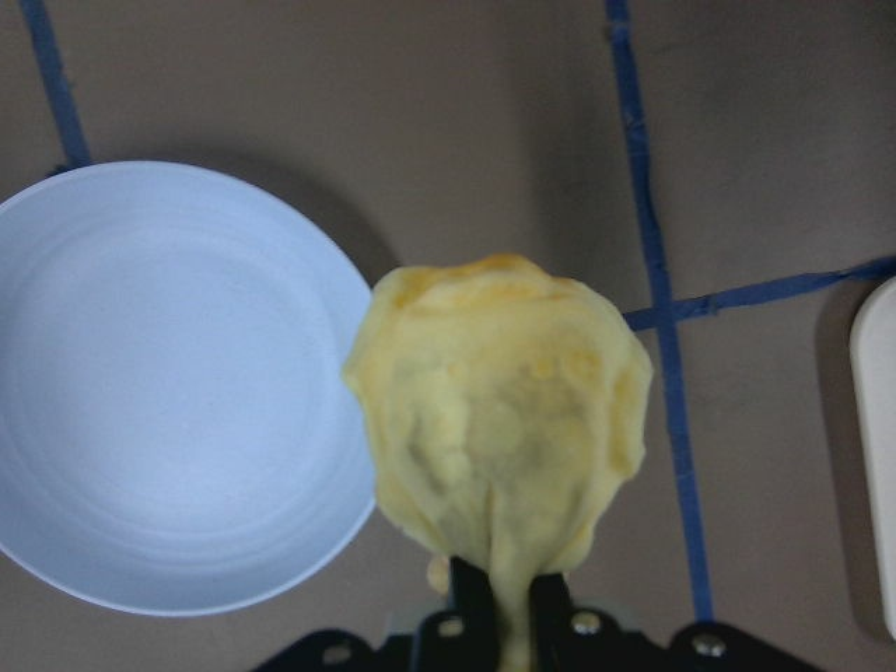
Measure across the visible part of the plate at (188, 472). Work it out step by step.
Actual size ≈ 18.8 cm
Opposite edges: (186, 165), (186, 615)
Size in the image = 615 - 165 = 450 px
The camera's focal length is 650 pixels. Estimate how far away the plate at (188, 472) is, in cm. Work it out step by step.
Distance from the camera = focal length · actual size / size in the image = 650 · 18.8 / 450 = 27.2 cm
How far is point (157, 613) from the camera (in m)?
0.28
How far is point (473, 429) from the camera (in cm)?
14.8
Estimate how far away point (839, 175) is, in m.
0.29
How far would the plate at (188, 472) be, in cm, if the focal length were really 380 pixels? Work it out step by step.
Distance from the camera = focal length · actual size / size in the image = 380 · 18.8 / 450 = 15.9 cm
